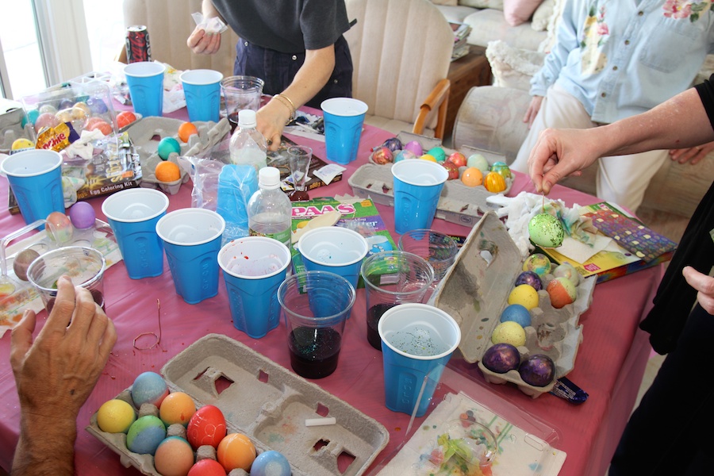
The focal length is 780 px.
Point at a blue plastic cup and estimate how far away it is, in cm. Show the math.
Position in the image: (415, 354)
Edges: (404, 412), (424, 304)
Span in pixels = √((424 - 404)² + (412 - 304)²) = 110 px
Actual span ≈ 13.1 cm
Distance = focal length · actual span / span in pixels = 780 · 13.1 / 110 = 92.9 cm
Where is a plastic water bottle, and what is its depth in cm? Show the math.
Position in the image: (270, 208)
Edges: (266, 166), (275, 239)
Span in pixels = √((275 - 266)² + (239 - 166)²) = 74 px
Actual span ≈ 10.0 cm
Distance = focal length · actual span / span in pixels = 780 · 10.0 / 74 = 105.4 cm
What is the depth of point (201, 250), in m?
1.006
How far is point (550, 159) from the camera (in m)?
1.197
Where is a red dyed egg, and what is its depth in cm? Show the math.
Position in the image: (206, 427)
Edges: (193, 448), (218, 408)
Span in pixels = √((218 - 193)² + (448 - 408)²) = 47 px
Actual span ≈ 5.1 cm
Distance = focal length · actual span / span in pixels = 780 · 5.1 / 47 = 84.6 cm
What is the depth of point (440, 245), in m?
1.145
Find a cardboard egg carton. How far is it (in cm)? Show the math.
Position in the image: (489, 299)
Edges: (459, 251), (569, 370)
Span in pixels = √((569 - 459)² + (370 - 251)²) = 162 px
Actual span ≈ 21.6 cm
Distance = focal length · actual span / span in pixels = 780 · 21.6 / 162 = 104.0 cm
